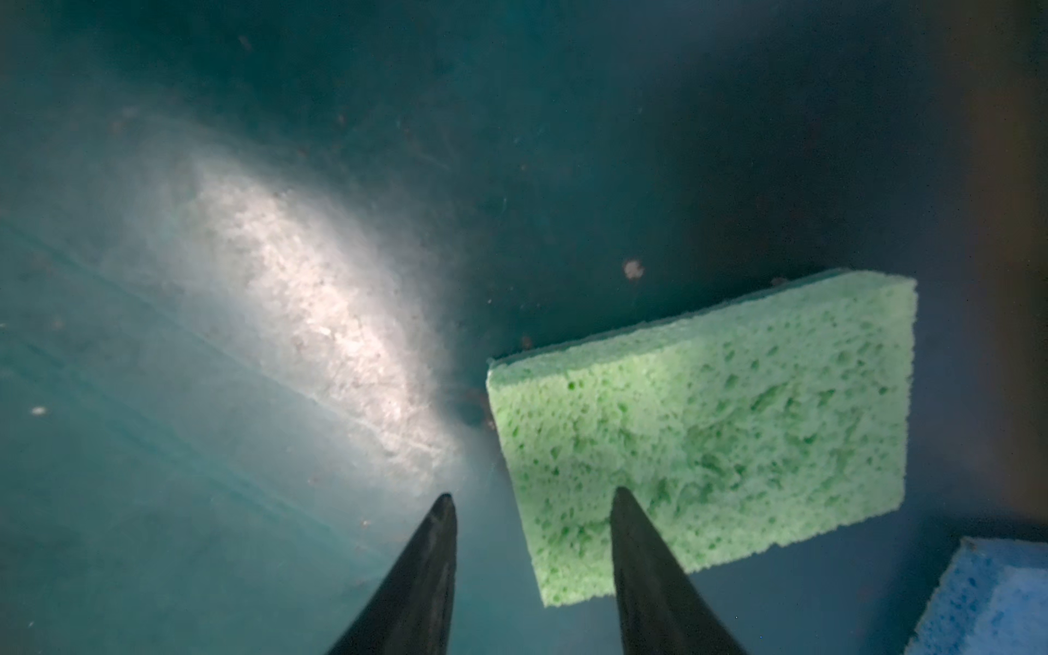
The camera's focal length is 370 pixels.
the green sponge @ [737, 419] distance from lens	10 centimeters
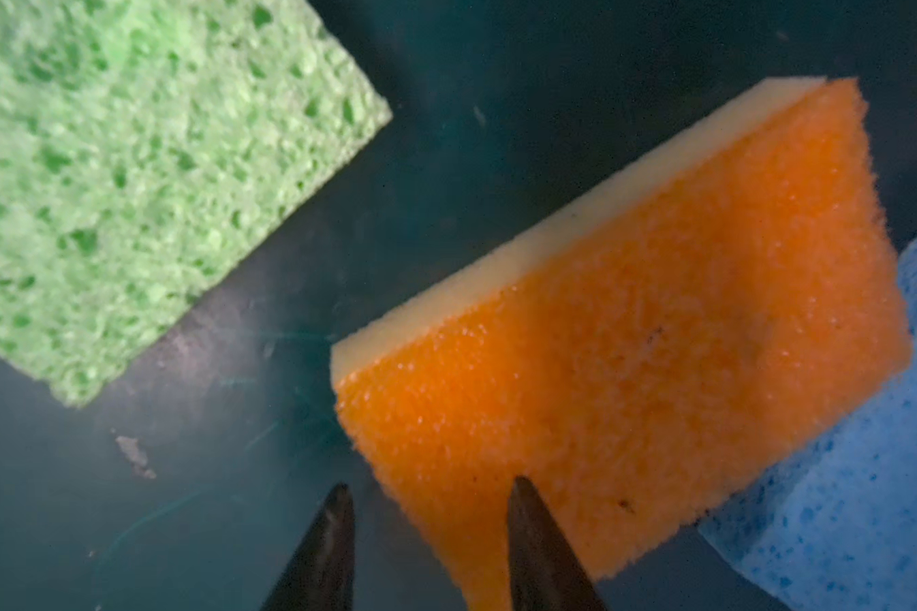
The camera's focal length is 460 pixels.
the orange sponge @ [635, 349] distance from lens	9 centimeters
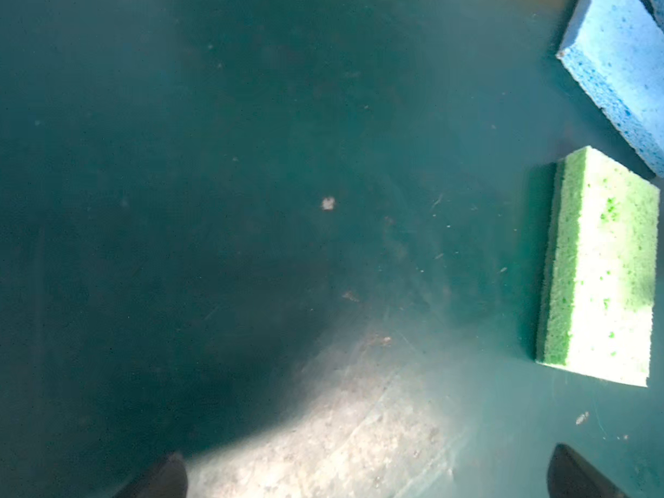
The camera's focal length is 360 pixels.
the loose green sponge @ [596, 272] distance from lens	19 centimeters
